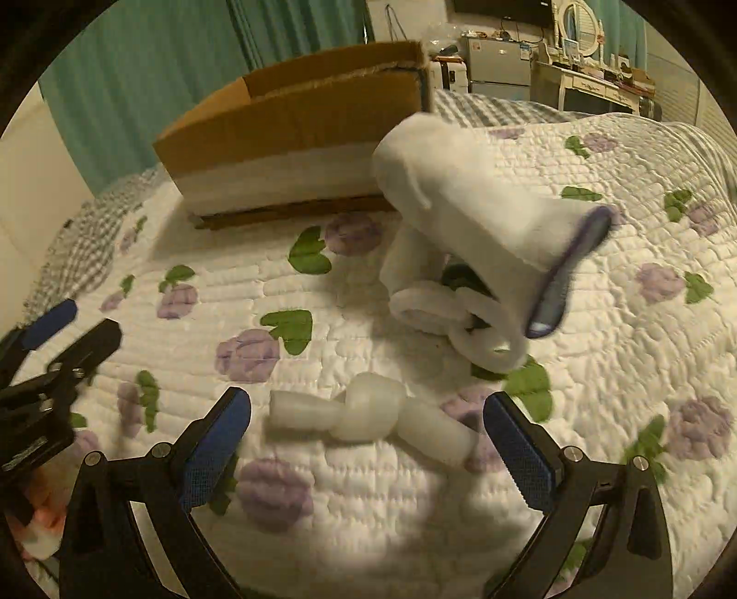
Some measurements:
### What is the true 3D distance from the surface at <274, 376> to the surface at <255, 82>? I need it in centimetres. A rough figure will do.
33

### what is distance between the surface at <405, 422> and the surface at <248, 240>
I need it in centimetres. A rough figure will do.
19

### How much farther into the scene does the surface at <164, 371> lie than the surface at <150, 434>? I need it in centimetres. A rough figure will do.
2

### Depth comparison between the surface at <255, 82> and the surface at <274, 376>: which is farther?
surface at <255, 82>

### So how far away from us is the surface at <439, 273> in this picture? I need it in centimetres. A rough figure will do.
14

### Which lies at the greater depth: the surface at <405, 422> or the surface at <248, 240>?
surface at <248, 240>

